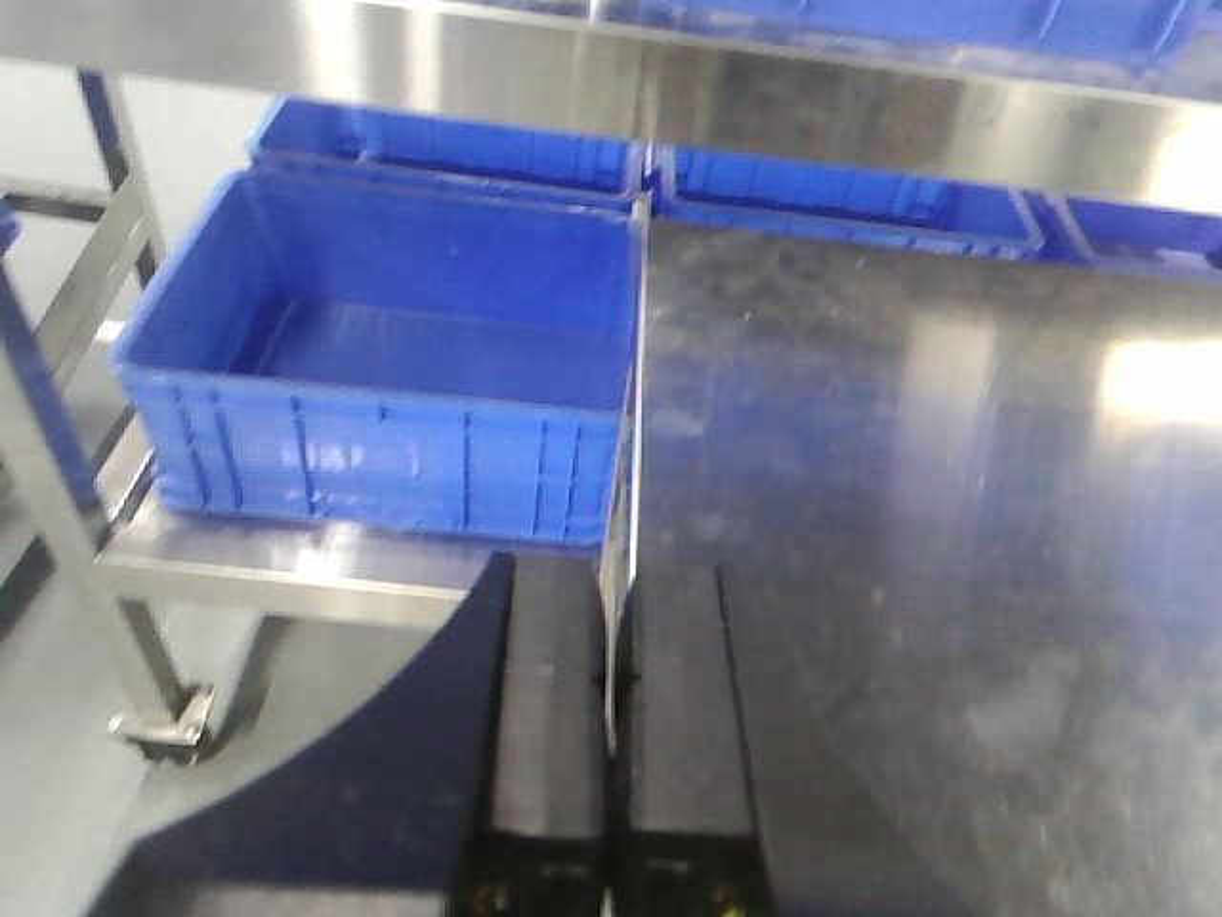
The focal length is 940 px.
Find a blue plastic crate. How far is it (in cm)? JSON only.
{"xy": [489, 161], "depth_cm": 127.2}
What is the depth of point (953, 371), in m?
0.469
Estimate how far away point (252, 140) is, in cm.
99.3
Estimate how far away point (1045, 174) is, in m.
0.516
